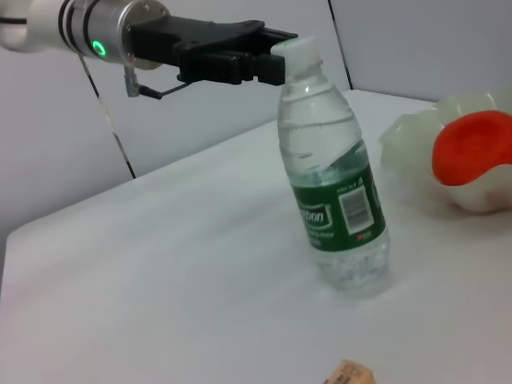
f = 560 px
Q: Along the viewing direction, how far away is the bottle (cm)?
A: 37.9
Q: Along the viewing direction, how far away is the eraser (cm)?
A: 33.0
Q: Width of the bottle greater than 4 cm? True or false?
A: true
Q: What's the real length of the bottle, longest dimension (cm)?
A: 19.8
